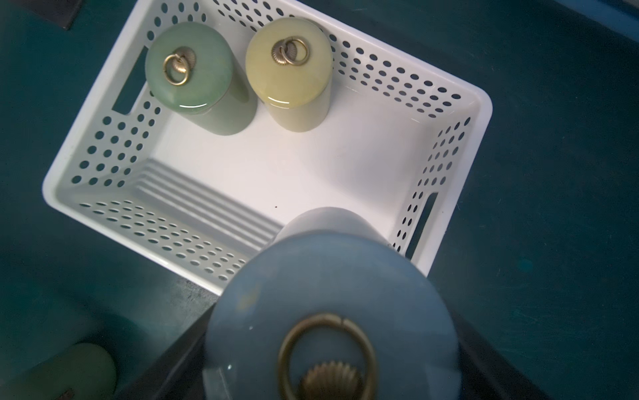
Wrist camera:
The spot at pixel (83,241) is less than 30 inches from camera, true?
yes
what is distance between the spot at pixel (83,241) and the spot at pixel (548,223)
In inches, please. Tell me briefly.
~22.7 inches
Estimate, in the real 3D scene, the distance from the spot at pixel (522,211) to the spot at pixel (325,198). In inches, please. Tell me briefly.
Looks like 9.7 inches.
